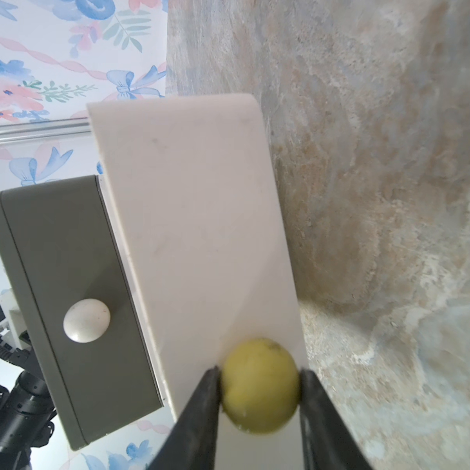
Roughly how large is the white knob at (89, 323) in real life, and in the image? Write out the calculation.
Physical size ~ 3.0 cm
Edge pixels: (72, 305), (101, 335)
Size in pixels = sqrt((101 - 72)**2 + (335 - 305)**2) = 42 px
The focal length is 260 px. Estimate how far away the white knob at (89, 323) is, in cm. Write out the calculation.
Depth = focal length * physical size / size in pixels = 260 * 3.0 / 42 = 18.6 cm
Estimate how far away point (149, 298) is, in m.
0.09
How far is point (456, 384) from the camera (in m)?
0.13
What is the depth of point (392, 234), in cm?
14.7
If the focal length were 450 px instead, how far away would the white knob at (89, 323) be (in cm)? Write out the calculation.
Depth = focal length * physical size / size in pixels = 450 * 3.0 / 42 = 32.1 cm
